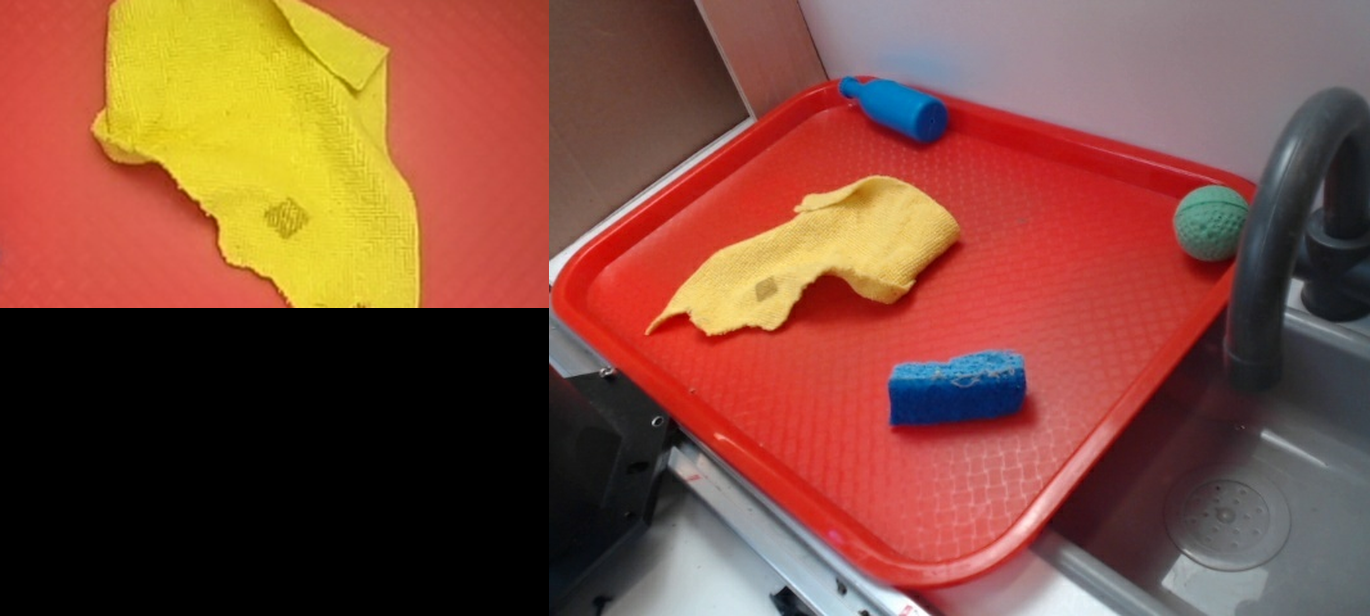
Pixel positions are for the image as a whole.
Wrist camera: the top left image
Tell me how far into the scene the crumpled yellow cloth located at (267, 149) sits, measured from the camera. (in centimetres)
28.4 cm
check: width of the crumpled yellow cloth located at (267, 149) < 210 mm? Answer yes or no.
yes
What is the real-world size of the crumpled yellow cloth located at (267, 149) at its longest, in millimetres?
170 mm
